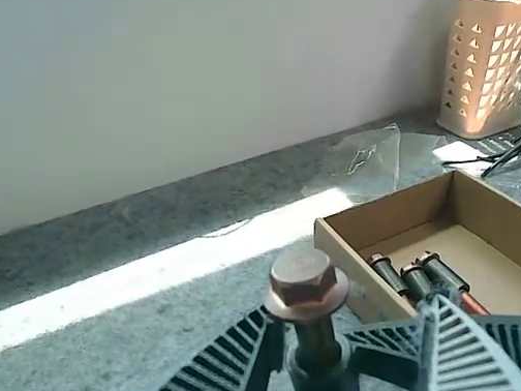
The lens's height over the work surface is 26.4 cm.
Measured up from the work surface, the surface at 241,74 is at 9.8 cm.
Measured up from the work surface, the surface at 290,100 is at 5.6 cm.
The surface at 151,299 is 0.0 cm above the work surface.
